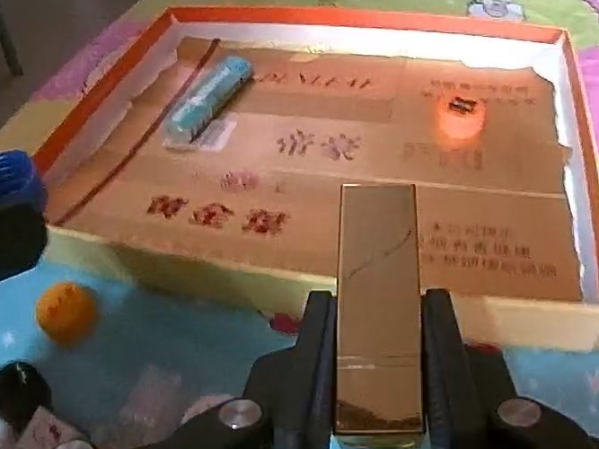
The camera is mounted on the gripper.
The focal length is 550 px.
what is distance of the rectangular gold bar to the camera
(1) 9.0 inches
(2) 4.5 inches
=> (2) 4.5 inches
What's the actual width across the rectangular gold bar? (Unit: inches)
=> 0.7 inches
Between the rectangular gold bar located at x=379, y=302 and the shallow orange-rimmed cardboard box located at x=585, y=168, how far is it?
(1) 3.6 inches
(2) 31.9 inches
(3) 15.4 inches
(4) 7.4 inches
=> (4) 7.4 inches
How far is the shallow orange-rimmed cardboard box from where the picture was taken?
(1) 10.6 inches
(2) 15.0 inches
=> (1) 10.6 inches
